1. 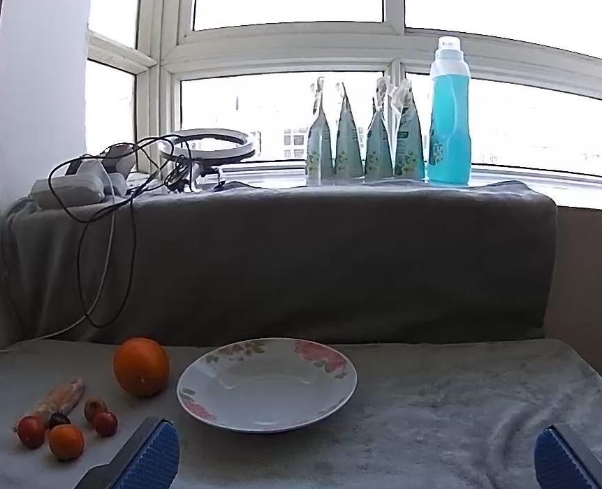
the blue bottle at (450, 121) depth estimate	78 centimetres
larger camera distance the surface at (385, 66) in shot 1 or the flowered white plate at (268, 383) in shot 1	the surface at (385, 66) in shot 1
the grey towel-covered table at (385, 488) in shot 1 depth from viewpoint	28 centimetres
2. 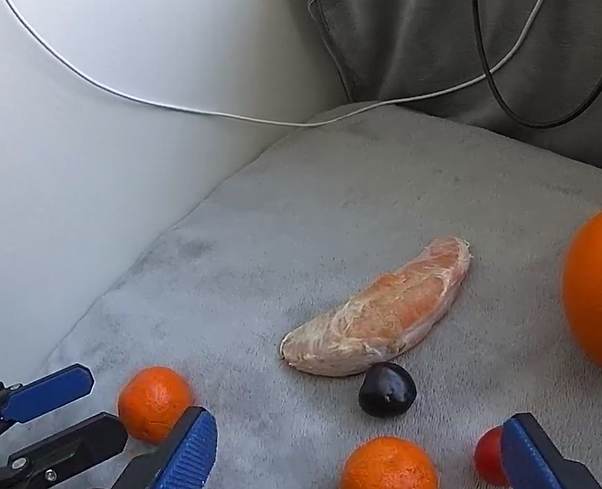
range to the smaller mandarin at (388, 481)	13 centimetres
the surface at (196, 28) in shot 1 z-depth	122 centimetres
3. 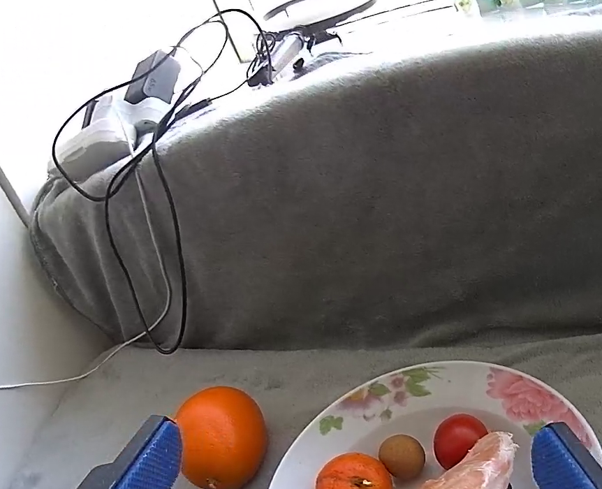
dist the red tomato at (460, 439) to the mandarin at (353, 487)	6 centimetres
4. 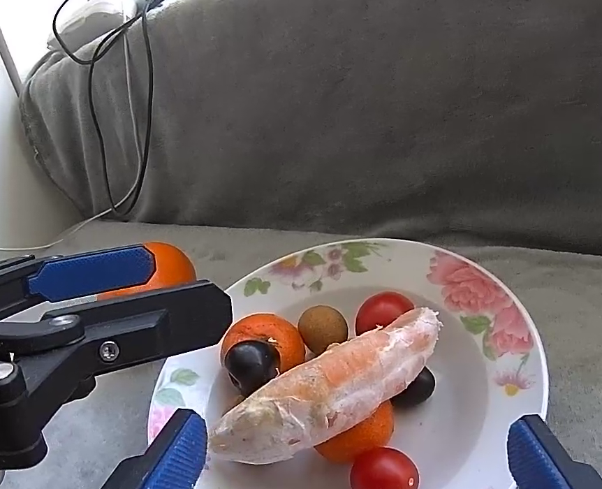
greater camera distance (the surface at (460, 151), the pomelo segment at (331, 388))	the surface at (460, 151)
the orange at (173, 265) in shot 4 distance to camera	26 centimetres
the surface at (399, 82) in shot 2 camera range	34 centimetres
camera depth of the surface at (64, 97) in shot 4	39 centimetres
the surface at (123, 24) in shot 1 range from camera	106 centimetres
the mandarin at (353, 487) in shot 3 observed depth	19 centimetres
